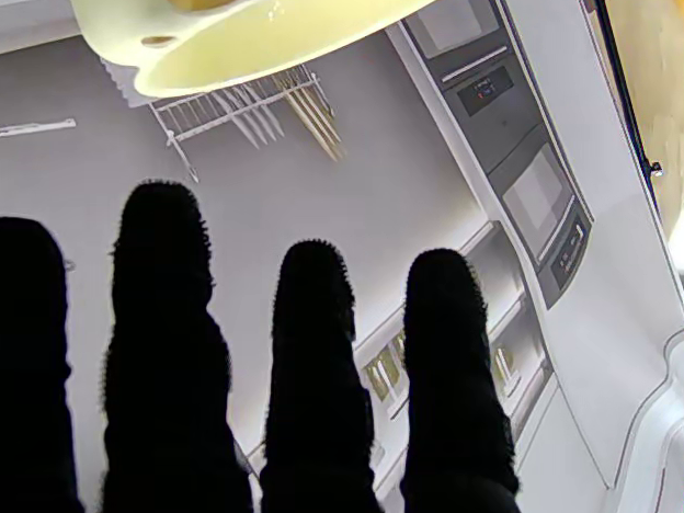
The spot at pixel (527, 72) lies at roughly 1.111 metres from the camera.
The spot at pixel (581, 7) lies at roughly 1.213 metres from the camera.
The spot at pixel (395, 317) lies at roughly 0.675 metres from the camera.
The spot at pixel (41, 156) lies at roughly 0.428 metres from the camera.
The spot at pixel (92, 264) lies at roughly 0.438 metres from the camera.
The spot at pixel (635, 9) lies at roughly 2.230 metres from the camera.
